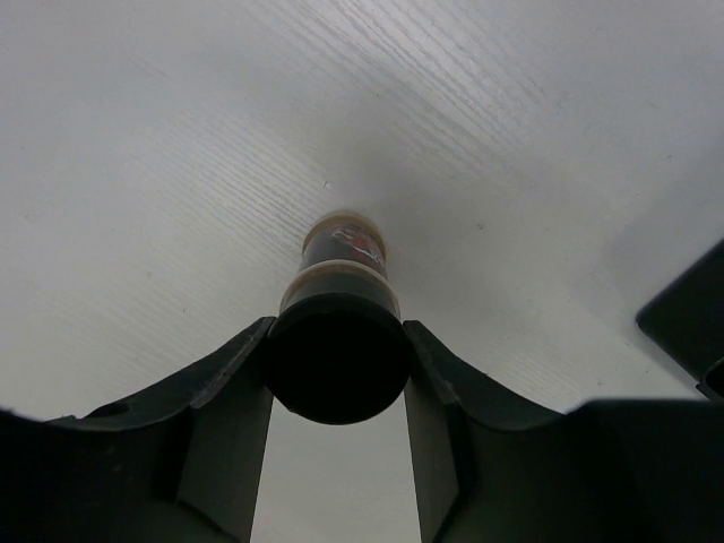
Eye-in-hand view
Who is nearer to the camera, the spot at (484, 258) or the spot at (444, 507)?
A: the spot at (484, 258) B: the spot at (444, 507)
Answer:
B: the spot at (444, 507)
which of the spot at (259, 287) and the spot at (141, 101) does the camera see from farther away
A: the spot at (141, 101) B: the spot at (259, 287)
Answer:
B: the spot at (259, 287)
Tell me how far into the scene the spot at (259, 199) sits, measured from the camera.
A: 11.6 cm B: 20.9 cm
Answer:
B: 20.9 cm
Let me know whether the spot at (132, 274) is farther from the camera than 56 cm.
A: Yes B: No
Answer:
B: No
